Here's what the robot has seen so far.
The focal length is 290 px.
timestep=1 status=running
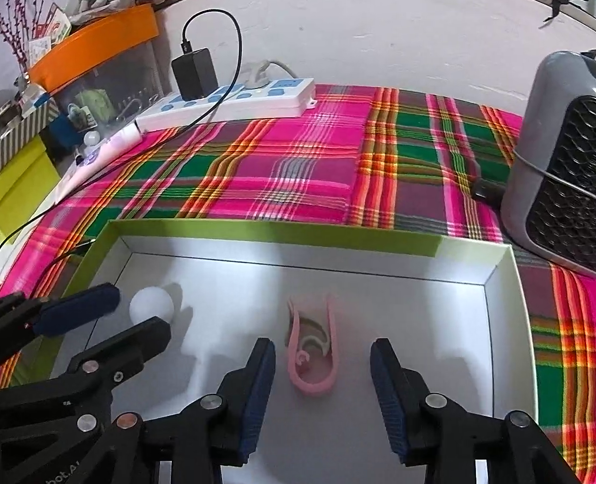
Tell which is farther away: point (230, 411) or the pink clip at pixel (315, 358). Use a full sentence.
Of point (230, 411) and the pink clip at pixel (315, 358), the more remote from the camera is the pink clip at pixel (315, 358).
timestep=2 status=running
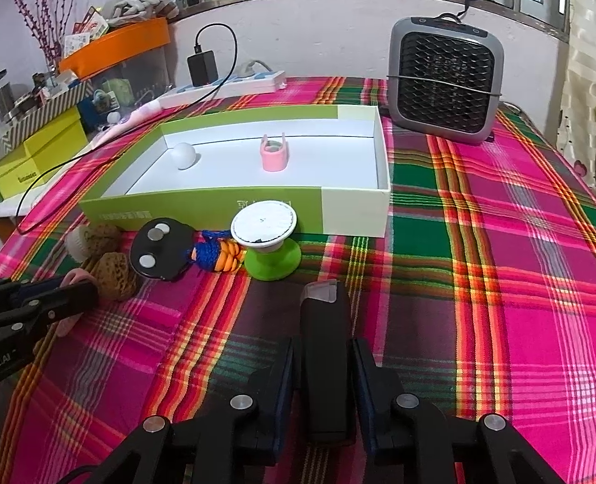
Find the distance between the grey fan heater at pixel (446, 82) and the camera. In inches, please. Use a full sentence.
The grey fan heater at pixel (446, 82) sits 8.6 inches from the camera.
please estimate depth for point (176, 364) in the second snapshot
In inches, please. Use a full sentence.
Point (176, 364) in the second snapshot has a depth from the camera of 4.9 inches.
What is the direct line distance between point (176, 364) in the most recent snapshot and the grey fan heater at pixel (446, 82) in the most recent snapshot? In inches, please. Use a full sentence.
The direct distance between point (176, 364) in the most recent snapshot and the grey fan heater at pixel (446, 82) in the most recent snapshot works out to 12.1 inches.
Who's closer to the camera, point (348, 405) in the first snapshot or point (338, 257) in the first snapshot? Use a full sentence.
Of point (348, 405) in the first snapshot and point (338, 257) in the first snapshot, the camera is closer to point (348, 405) in the first snapshot.
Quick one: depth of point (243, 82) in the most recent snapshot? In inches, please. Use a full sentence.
In camera coordinates, point (243, 82) in the most recent snapshot has a depth of 17.0 inches.
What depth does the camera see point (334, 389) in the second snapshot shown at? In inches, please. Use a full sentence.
The camera is separated from point (334, 389) in the second snapshot shown by 3.7 inches.
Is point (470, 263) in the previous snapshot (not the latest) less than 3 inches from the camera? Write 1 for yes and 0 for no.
0
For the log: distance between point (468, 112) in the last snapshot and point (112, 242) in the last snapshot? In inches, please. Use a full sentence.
The actual distance between point (468, 112) in the last snapshot and point (112, 242) in the last snapshot is close to 13.0 inches.
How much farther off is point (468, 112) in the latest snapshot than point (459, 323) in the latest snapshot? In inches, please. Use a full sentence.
From the camera, point (468, 112) in the latest snapshot is more distant than point (459, 323) in the latest snapshot by 4.1 inches.
